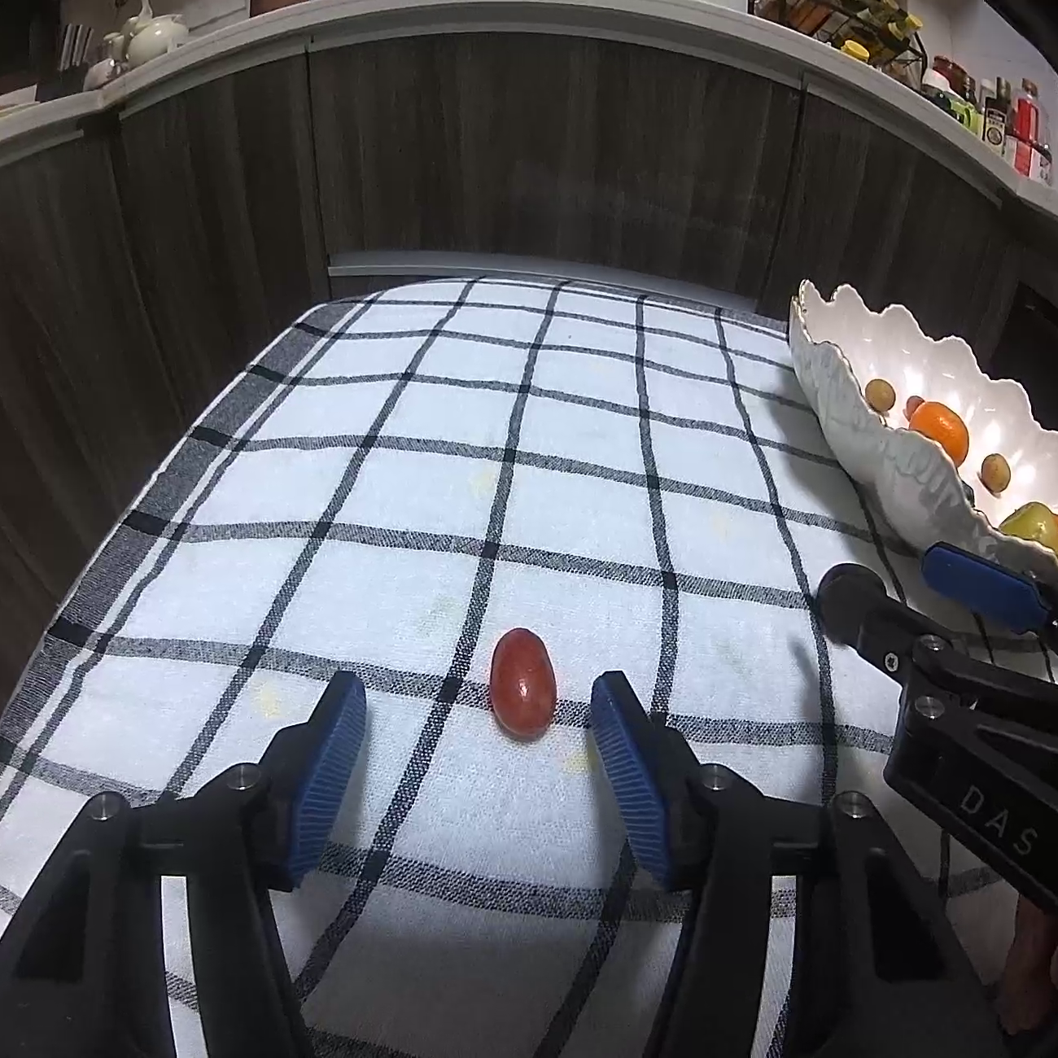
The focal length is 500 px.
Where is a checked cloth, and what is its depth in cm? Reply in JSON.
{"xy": [403, 487], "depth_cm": 19.1}
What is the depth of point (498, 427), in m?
0.218
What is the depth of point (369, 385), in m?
0.239
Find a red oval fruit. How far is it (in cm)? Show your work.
Location: (523, 684)
Edge pixels: (522, 627), (522, 741)
Apparent size = 741 - 627 = 114 px
Actual size ≈ 3.1 cm
Distance = focal length · actual size / apparent size = 500 · 3.1 / 114 = 13.6 cm
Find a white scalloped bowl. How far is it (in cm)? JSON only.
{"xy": [859, 407], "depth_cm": 15.4}
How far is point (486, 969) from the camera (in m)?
0.088
